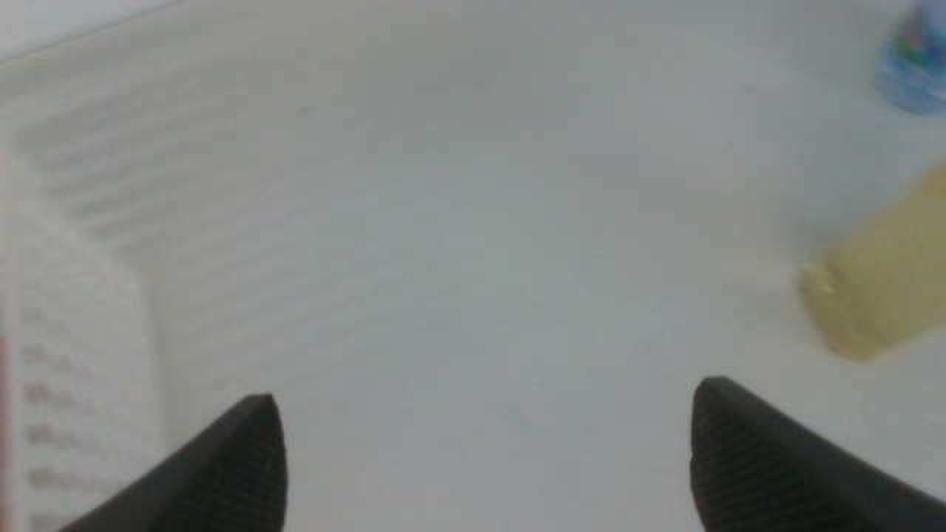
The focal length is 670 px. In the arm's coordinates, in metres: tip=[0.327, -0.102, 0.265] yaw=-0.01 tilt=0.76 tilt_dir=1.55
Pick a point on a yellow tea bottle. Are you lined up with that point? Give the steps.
Yellow tea bottle: at (875, 281)
Where the gripper would land, going straight down: (489, 507)
Offset right in the picture: about 0.198 m
Offset up in the picture: about 0.099 m
Picture right, in the arm's axes = (cos(yaw), sin(yaw)) = (cos(-0.01), sin(-0.01)) = (1.000, -0.010)
Picture up, in the arm's axes = (-sin(yaw), cos(yaw)) = (0.010, 1.000)
Move = offset right * picture right + offset up * picture up = 0.198 * (1.000, -0.010) + 0.099 * (0.010, 1.000) = (0.199, 0.097) m
New position = tip + move = (0.327, -0.102) + (0.199, 0.097) = (0.526, -0.005) m
Distance to move = sqrt(0.199^2 + 0.097^2) = 0.221 m
Lined up (within 0.02 m)? 0.221 >= 0.02, so no
